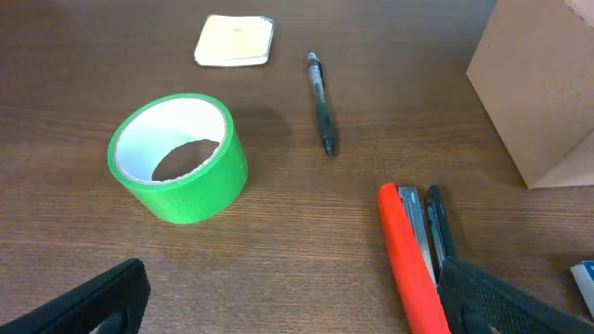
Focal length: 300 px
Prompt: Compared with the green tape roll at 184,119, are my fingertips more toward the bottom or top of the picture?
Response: bottom

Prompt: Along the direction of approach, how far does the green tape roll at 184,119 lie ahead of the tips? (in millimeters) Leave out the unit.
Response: 168

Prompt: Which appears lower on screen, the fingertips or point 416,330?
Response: point 416,330

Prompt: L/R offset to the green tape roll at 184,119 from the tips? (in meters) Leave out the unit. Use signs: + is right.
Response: -0.092

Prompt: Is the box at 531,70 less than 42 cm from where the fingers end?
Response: yes

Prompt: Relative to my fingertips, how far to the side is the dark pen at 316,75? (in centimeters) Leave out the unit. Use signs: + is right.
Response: 2.0

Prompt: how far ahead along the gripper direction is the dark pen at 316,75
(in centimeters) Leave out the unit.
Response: 24.3

